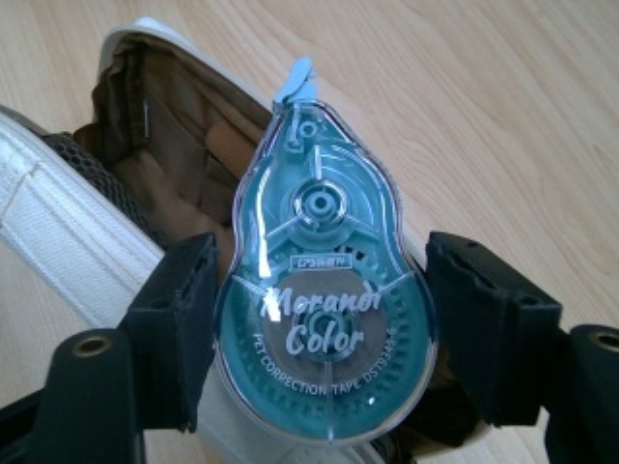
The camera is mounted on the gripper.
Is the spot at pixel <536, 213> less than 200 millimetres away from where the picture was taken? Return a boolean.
False

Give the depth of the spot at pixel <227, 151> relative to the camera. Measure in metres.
I'd estimate 0.161 metres.

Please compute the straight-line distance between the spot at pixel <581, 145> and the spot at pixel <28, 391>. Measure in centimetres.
Somewhere around 38.3 centimetres.

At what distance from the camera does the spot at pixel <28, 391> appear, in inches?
7.3 inches or so.

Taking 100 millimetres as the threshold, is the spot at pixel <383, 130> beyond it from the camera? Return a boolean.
True

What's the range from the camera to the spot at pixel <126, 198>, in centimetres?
The depth is 16.5 centimetres.

